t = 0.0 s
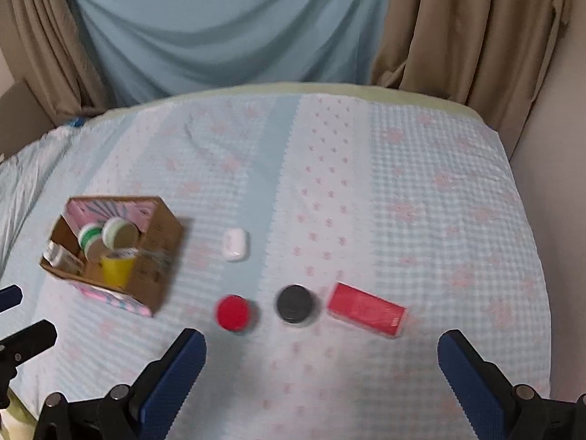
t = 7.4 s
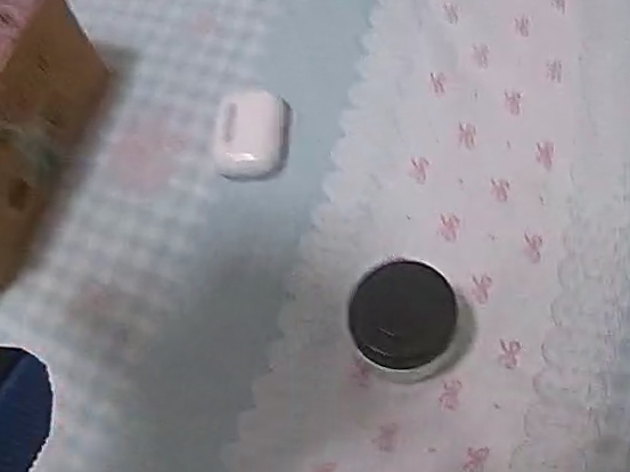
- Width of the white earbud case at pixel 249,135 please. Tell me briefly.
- About 0.042 meters, judging by the image.
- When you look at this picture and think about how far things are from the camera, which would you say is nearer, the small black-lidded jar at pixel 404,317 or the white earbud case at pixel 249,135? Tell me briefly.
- Should be the small black-lidded jar.
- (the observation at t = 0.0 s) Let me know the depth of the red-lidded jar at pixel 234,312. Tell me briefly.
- The camera is 0.353 meters from the red-lidded jar at pixel 234,312.
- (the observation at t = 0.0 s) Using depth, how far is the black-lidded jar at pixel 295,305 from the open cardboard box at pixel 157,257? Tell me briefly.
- They're about 0.227 meters apart.
